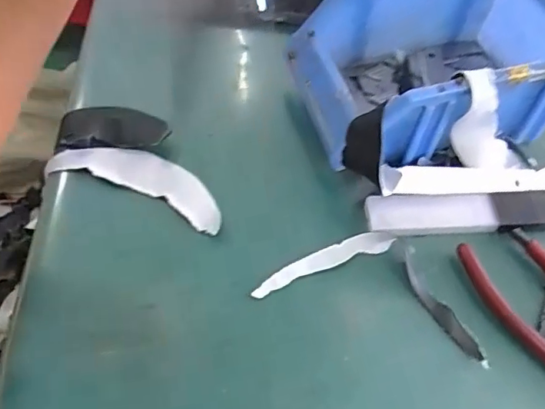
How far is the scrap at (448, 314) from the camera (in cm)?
30.6
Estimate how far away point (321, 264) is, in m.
0.318
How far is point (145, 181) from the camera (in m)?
0.355
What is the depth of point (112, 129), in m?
0.378
